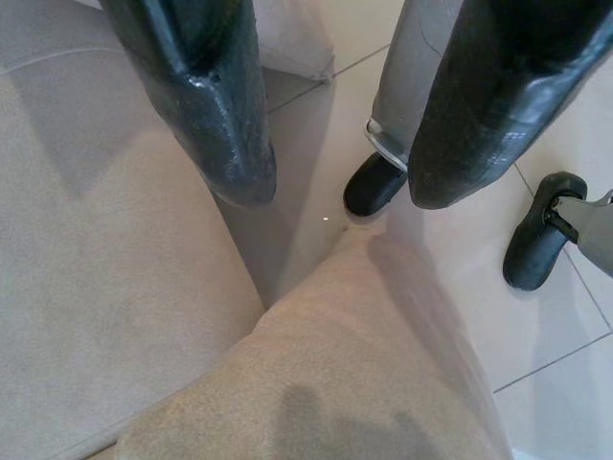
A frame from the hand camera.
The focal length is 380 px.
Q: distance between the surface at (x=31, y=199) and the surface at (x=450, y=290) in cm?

58 centimeters

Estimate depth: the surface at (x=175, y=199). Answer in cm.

29 centimeters

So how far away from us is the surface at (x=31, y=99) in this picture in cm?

27 centimeters

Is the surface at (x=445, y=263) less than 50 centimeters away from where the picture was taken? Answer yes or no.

no

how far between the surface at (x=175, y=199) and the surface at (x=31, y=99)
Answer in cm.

12 centimeters

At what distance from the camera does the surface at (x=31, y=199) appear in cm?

26 centimeters

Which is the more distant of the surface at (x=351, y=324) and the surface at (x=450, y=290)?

the surface at (x=450, y=290)

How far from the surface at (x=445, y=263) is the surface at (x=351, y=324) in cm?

46 centimeters

